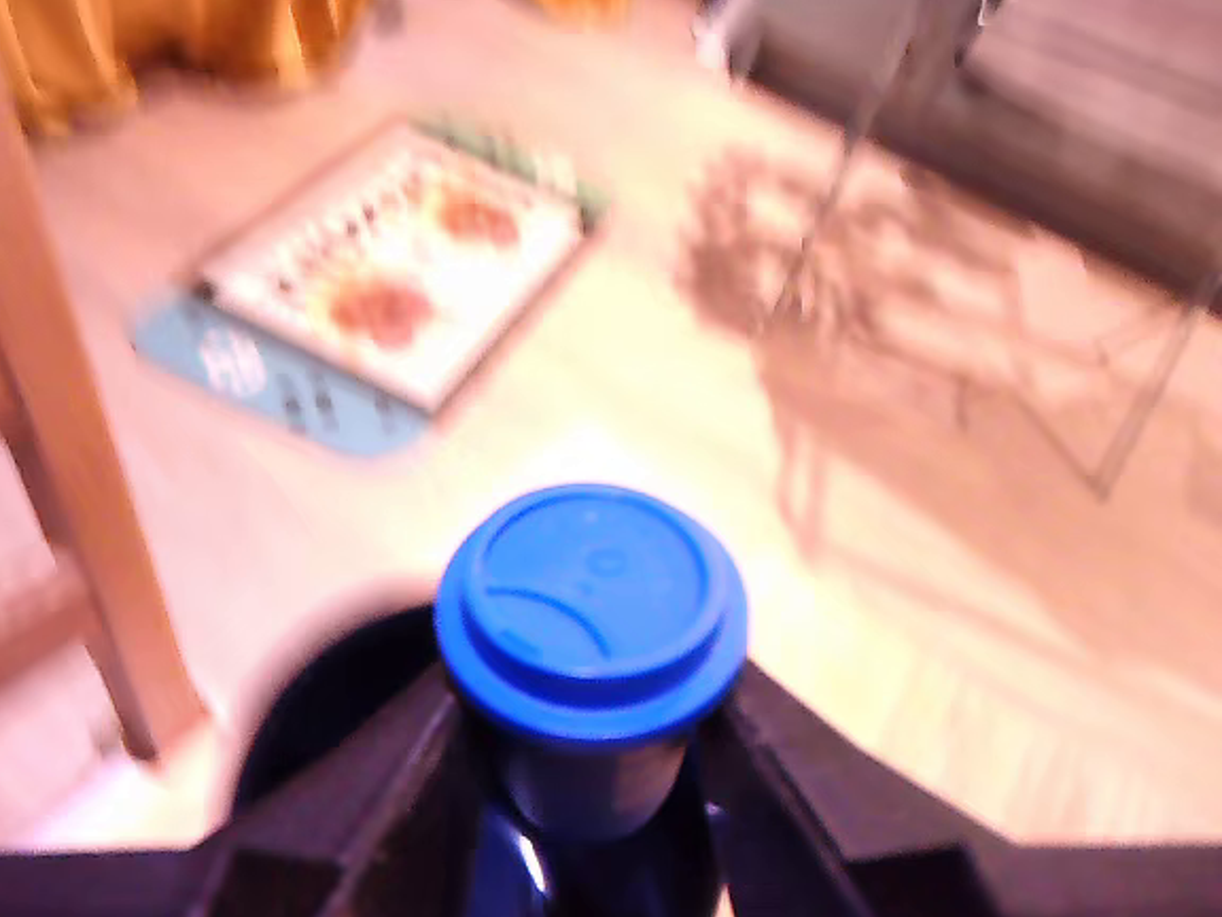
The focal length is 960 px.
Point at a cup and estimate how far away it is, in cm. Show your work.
Position in the image: (588, 610)
Endpoints: (445, 574), (696, 721)
Size in pixels = sqrt((696 - 445)**2 + (721 - 574)**2) = 291 px
Physical size ~ 3.3 cm
Depth = focal length * physical size / size in pixels = 960 * 3.3 / 291 = 10.9 cm
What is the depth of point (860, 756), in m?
0.092
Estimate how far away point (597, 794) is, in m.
0.112
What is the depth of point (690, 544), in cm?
11.0
